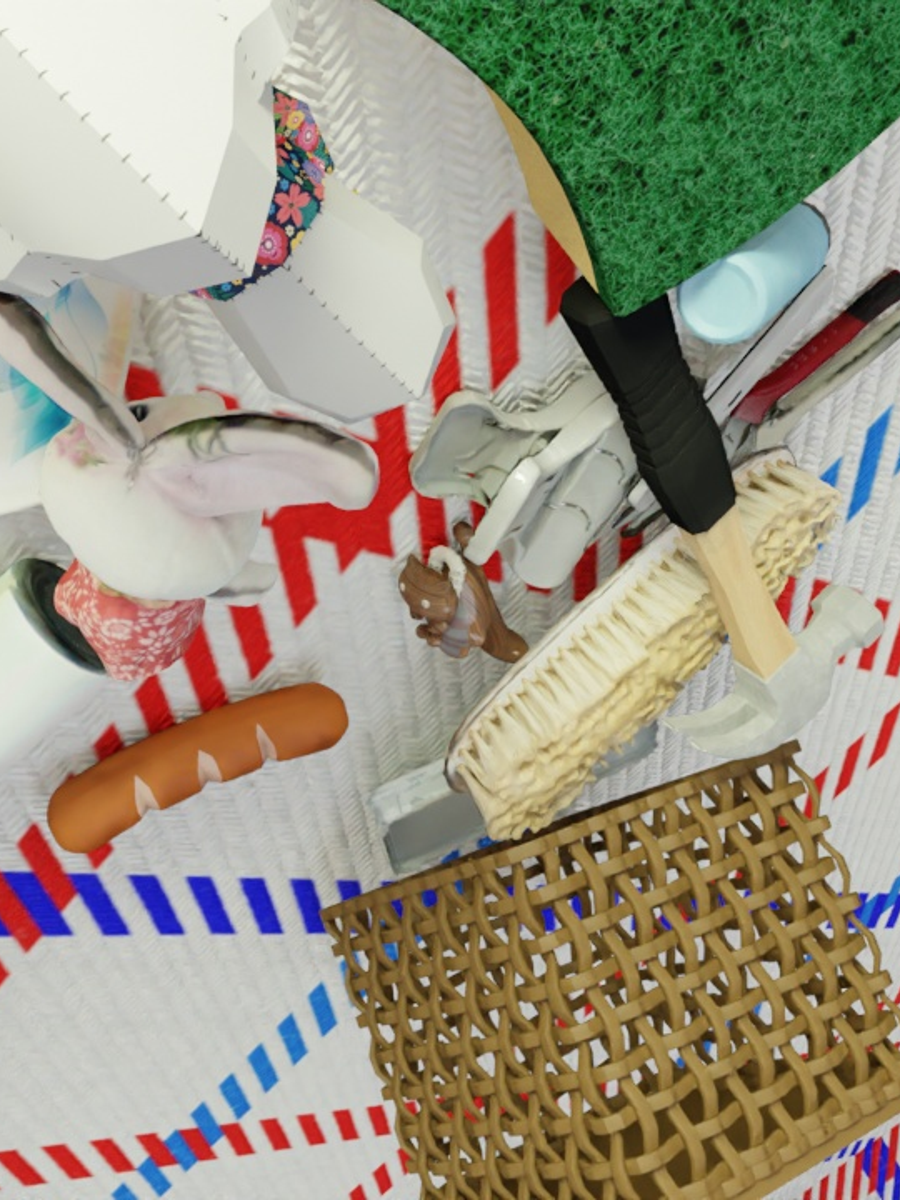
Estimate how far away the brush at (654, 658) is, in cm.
84.2
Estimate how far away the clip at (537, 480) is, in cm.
74.7
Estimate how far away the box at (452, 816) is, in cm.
96.7
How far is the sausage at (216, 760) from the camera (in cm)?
80.1
